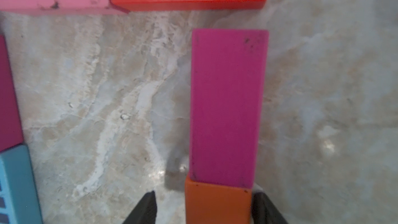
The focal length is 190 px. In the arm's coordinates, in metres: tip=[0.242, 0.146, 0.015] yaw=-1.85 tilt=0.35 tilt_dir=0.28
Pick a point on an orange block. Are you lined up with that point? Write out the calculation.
Orange block: pixel (217, 222)
Spot straight below the gripper: (209, 204)
Offset right in the image ≈ 0.005 m
Offset up in the image ≈ -0.003 m
Image right, in the arm's axes = (cos(yaw), sin(yaw)) = (cos(-1.85), sin(-1.85)) = (-0.276, -0.961)
Image up, in the arm's axes = (-sin(yaw), cos(yaw)) = (0.961, -0.276)
Move = offset right × image right + offset up × image up = 0.005 × (-0.276, -0.961) + (-0.003) × (0.961, -0.276) = (-0.004, -0.004) m
New position = tip + move = (0.242, 0.146) + (-0.004, -0.004) = (0.238, 0.142) m
Distance to move = √((-0.004)² + (-0.004)²) = 0.006 m
Lined up (within 0.02 m)? 0.006 < 0.02, so yes
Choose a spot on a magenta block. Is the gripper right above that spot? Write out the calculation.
Magenta block: pixel (227, 107)
Spot straight below the gripper: (209, 204)
Offset right in the image ≈ 0.008 m
Offset up in the image ≈ 0.048 m
Image right, in the arm's axes = (cos(yaw), sin(yaw)) = (cos(-1.85), sin(-1.85)) = (-0.276, -0.961)
Image up, in the arm's axes = (-sin(yaw), cos(yaw)) = (0.961, -0.276)
Move = offset right × image right + offset up × image up = 0.008 × (-0.276, -0.961) + 0.048 × (0.961, -0.276) = (0.044, -0.021) m
New position = tip + move = (0.242, 0.146) + (0.044, -0.021) = (0.286, 0.125) m
Distance to move = √(0.044² + (-0.021)²) = 0.049 m
Lined up (within 0.02 m)? 0.049 ≥ 0.02, so no
